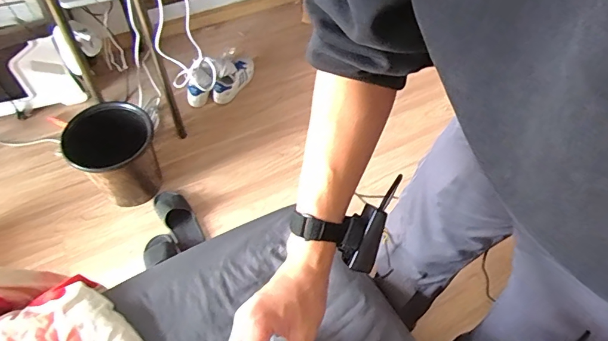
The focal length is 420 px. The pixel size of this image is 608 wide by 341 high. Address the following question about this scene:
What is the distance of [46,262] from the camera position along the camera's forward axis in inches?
51.95

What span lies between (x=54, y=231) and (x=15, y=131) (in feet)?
1.766

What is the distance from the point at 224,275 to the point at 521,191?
2.245 feet

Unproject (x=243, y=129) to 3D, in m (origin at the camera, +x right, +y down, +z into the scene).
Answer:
(-0.238, -0.164, 1.659)

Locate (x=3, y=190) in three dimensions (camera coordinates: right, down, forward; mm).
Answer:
(-1060, 71, 1480)

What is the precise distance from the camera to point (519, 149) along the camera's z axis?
31.2cm

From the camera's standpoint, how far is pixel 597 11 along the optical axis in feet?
0.617

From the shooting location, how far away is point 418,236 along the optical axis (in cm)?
79.0

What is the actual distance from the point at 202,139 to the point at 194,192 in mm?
242

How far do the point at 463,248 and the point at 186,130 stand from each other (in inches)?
47.96

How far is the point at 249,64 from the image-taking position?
70.69 inches

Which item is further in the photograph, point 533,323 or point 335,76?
point 533,323

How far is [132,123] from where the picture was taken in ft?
4.836

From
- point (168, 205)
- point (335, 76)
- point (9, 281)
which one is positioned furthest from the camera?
point (168, 205)

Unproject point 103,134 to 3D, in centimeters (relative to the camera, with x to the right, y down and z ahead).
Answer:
(-67.5, -12.1, 140.6)

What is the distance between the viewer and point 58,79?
5.186 ft

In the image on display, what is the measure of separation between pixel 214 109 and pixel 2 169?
79.9 centimetres

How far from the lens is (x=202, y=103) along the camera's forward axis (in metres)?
1.706

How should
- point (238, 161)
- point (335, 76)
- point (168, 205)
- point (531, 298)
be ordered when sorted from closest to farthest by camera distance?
point (335, 76) < point (531, 298) < point (168, 205) < point (238, 161)

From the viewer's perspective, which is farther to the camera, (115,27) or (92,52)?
(115,27)

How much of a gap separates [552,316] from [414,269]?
0.281 metres

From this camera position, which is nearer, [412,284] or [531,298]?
[531,298]

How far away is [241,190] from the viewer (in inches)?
59.38
